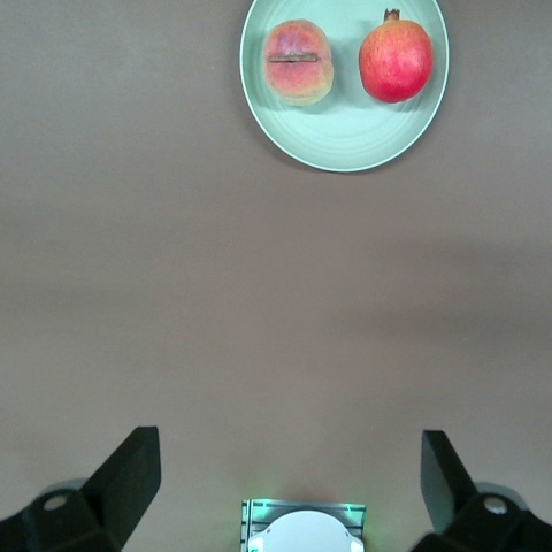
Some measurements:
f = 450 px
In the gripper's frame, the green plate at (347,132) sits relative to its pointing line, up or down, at 187mm up.
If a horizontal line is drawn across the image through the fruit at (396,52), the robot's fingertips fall below it.
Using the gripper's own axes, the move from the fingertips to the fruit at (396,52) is 85mm right, 249mm up and 303mm forward.
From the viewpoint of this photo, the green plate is 520mm away.
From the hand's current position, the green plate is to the right.
